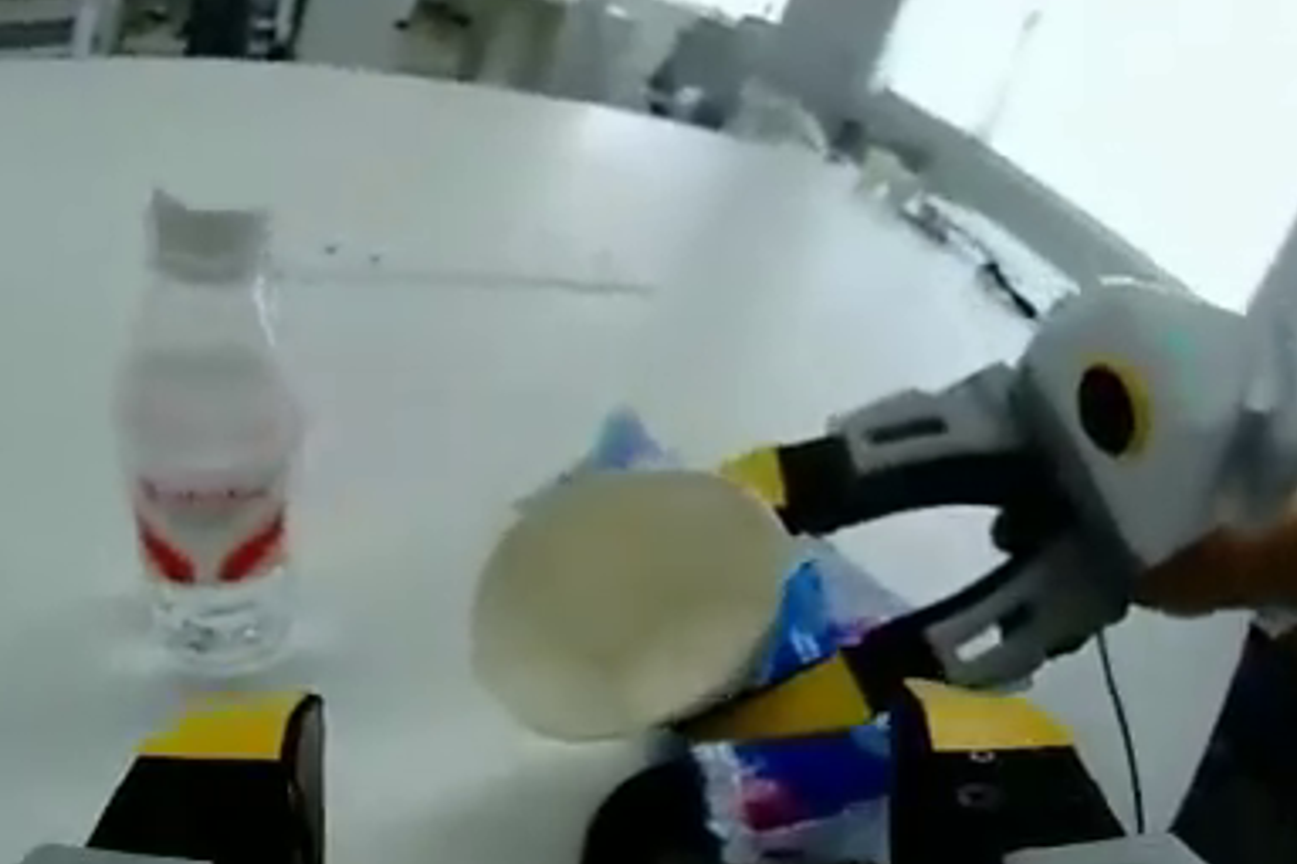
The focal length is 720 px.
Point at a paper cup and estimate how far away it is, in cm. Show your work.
Location: (628, 591)
Endpoints: (633, 472), (633, 730)
Apparent size = 730 - 472 = 258 px
Physical size ~ 5.9 cm
Distance = focal length * physical size / apparent size = 720 * 5.9 / 258 = 16.5 cm
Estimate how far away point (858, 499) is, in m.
0.203
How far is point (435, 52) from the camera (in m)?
3.605
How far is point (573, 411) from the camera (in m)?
0.425
